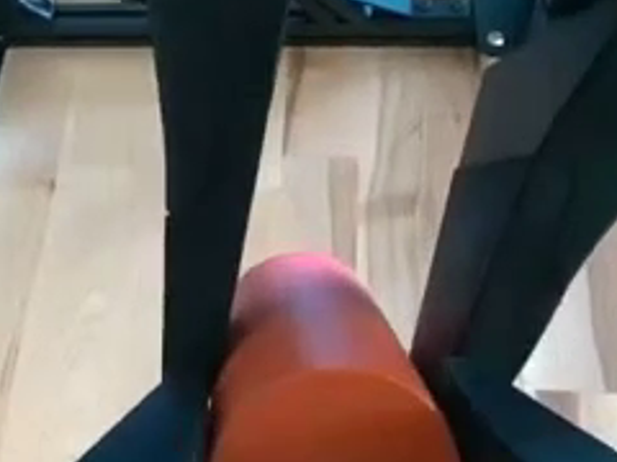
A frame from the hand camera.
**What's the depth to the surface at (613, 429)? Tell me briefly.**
Around 408 millimetres.

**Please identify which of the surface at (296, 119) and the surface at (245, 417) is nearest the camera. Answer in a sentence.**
The surface at (245, 417) sits closer.

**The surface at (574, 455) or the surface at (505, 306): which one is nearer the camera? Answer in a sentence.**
The nearer one is the surface at (574, 455).

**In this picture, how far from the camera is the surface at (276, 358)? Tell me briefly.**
Looks like 96 millimetres.

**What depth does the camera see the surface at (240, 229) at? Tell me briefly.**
About 108 millimetres from the camera.

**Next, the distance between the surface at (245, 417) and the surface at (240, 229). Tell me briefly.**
Just about 27 millimetres.

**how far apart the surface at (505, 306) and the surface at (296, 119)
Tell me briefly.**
Roughly 400 millimetres in a straight line.

